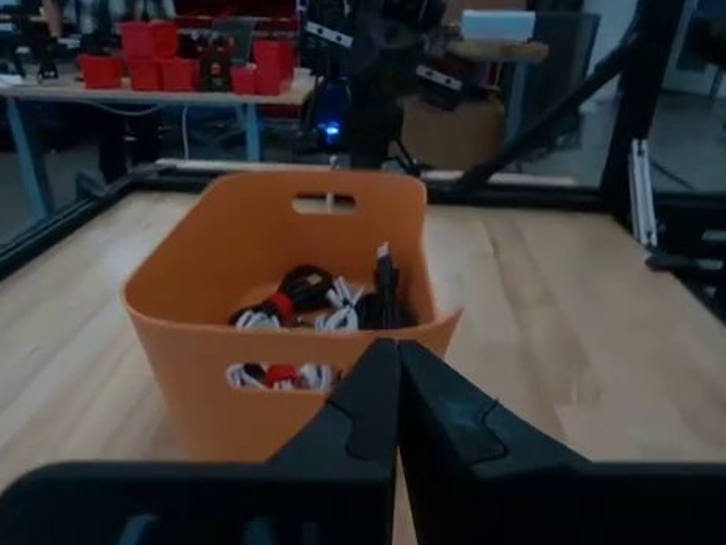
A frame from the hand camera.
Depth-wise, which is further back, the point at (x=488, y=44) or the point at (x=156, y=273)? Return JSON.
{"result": "point at (x=488, y=44)"}
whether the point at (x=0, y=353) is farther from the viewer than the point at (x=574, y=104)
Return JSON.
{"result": false}
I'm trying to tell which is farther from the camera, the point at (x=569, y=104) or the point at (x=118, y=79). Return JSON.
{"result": "point at (x=118, y=79)"}
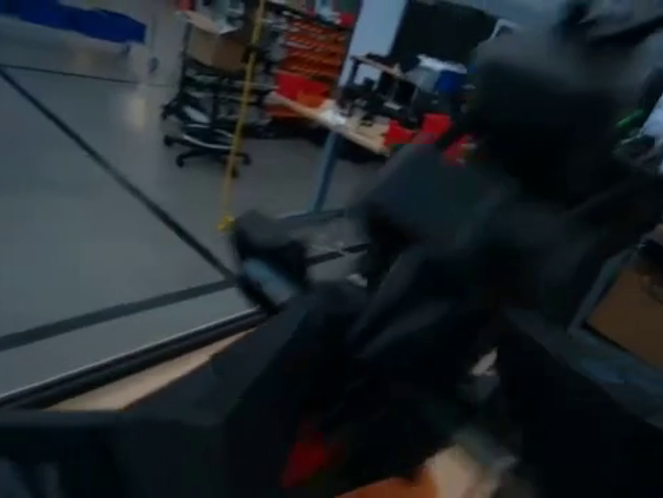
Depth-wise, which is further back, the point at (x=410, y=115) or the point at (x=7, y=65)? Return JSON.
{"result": "point at (x=7, y=65)"}
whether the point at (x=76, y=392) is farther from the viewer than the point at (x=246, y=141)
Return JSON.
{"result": false}
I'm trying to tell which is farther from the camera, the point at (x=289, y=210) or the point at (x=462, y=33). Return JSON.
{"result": "point at (x=462, y=33)"}
